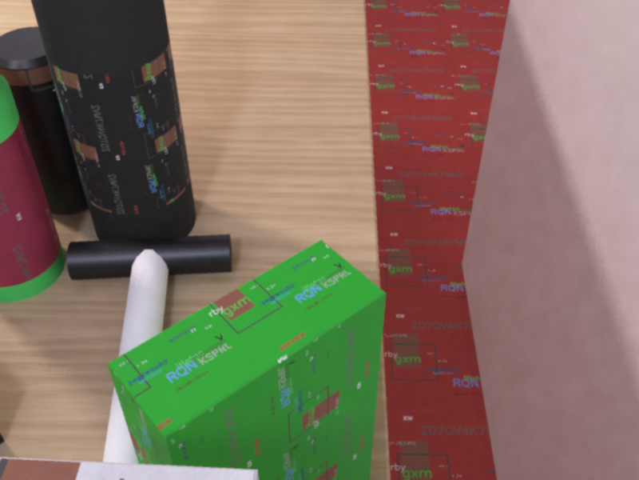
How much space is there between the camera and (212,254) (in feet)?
1.71

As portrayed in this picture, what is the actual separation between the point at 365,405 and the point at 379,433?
10.8 cm

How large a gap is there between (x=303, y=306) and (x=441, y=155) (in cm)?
147.5

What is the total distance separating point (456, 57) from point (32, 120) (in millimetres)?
1669

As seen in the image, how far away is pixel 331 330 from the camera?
0.946ft

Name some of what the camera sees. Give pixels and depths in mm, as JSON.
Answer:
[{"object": "hammer", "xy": [144, 295], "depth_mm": 491}]

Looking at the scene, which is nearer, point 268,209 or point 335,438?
point 335,438

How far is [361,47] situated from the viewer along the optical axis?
768mm

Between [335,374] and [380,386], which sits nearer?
[335,374]

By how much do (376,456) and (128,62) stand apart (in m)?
0.27

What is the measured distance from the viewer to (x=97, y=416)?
1.493ft

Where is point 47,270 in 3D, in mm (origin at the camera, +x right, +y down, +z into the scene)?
(-187, 21, 523)

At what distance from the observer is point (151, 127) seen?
0.49 meters

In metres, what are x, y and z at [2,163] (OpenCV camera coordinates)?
(-0.189, -0.045, 0.455)

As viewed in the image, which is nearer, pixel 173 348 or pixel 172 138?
pixel 173 348

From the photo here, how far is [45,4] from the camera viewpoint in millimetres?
429

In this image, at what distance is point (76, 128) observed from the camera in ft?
1.59

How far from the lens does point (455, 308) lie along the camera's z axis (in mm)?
1395
